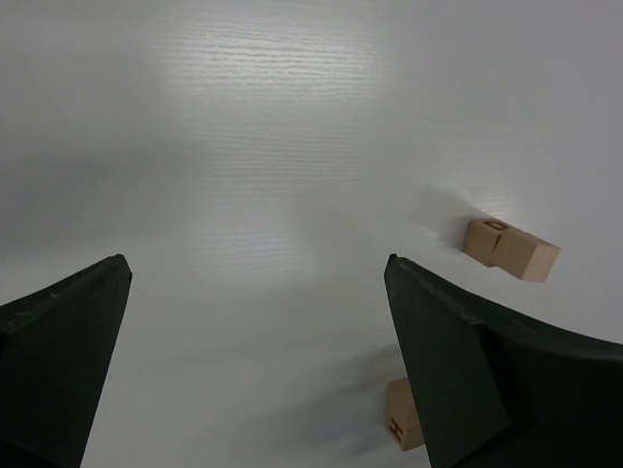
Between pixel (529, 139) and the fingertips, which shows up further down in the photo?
The fingertips.
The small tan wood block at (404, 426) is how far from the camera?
38.9 cm.
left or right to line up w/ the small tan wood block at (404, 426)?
Right.
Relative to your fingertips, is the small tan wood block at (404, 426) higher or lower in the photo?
Lower.
